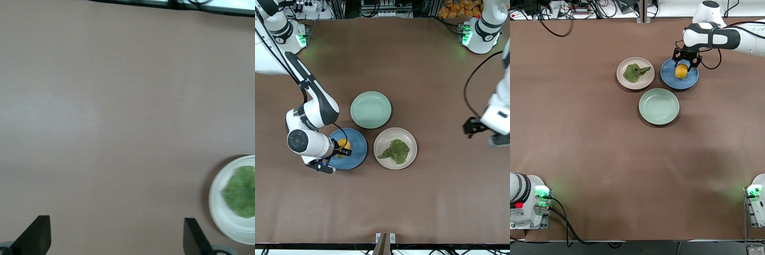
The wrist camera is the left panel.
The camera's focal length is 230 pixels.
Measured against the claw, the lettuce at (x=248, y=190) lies right.
